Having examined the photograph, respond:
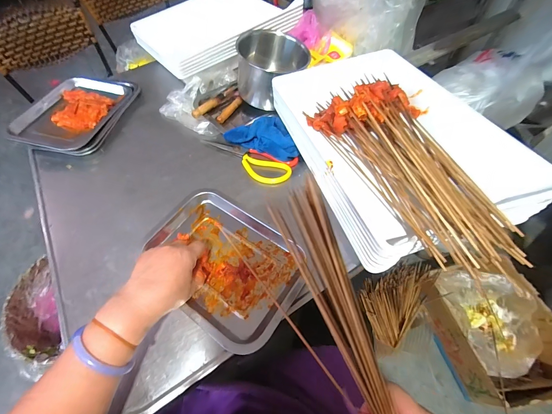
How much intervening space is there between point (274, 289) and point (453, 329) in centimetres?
65.0

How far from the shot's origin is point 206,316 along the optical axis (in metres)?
0.385

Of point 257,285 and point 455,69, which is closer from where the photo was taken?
point 257,285

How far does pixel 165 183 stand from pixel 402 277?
1.881ft

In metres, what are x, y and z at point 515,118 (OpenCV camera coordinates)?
(0.707, -0.264, 0.813)

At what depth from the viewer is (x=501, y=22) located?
0.889 meters

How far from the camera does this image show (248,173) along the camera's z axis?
20.87 inches

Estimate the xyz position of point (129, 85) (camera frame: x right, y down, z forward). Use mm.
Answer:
(-382, -318, 669)

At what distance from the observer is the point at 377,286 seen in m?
0.640

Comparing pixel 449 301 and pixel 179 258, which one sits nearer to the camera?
pixel 179 258

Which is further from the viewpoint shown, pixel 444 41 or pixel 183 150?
pixel 444 41

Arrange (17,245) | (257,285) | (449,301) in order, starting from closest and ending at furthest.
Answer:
(257,285), (449,301), (17,245)

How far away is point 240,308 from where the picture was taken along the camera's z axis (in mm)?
391

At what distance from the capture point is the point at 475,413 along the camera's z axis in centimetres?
75.0

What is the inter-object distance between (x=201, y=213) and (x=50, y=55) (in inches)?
43.44

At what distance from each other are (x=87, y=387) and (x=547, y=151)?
0.820 meters

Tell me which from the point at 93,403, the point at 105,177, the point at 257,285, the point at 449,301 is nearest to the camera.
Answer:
the point at 93,403

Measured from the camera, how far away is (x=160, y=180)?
20.47 inches

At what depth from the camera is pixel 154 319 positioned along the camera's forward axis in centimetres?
30.8

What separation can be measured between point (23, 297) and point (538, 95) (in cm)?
152.1

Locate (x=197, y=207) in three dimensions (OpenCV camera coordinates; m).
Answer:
(-0.145, 0.001, 0.483)

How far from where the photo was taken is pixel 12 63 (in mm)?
939

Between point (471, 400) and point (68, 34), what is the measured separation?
1836 millimetres
